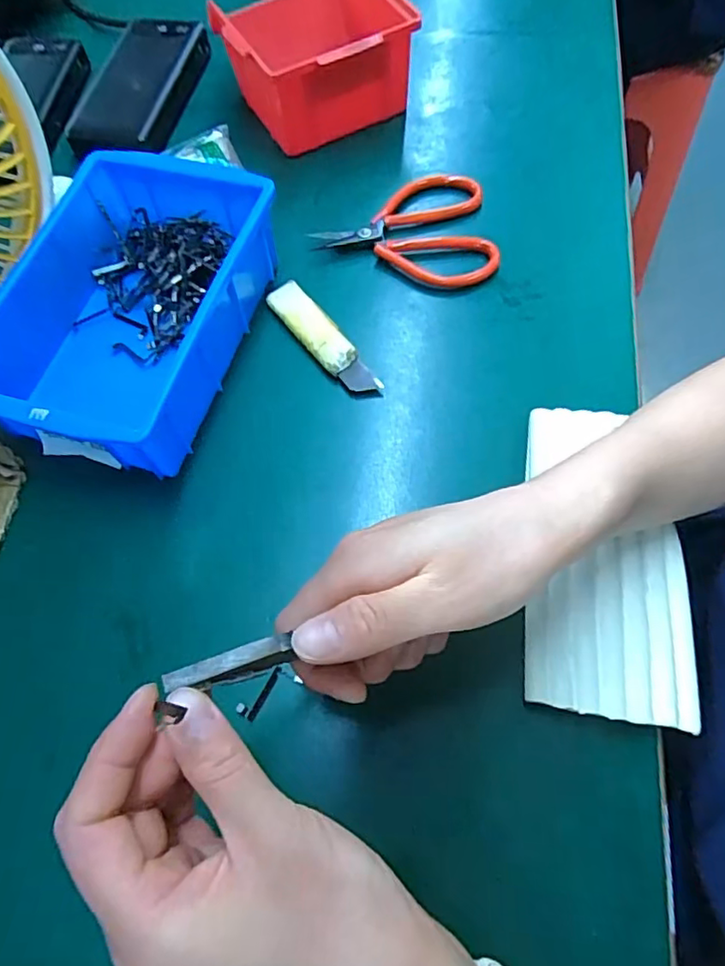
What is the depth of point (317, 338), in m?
0.38
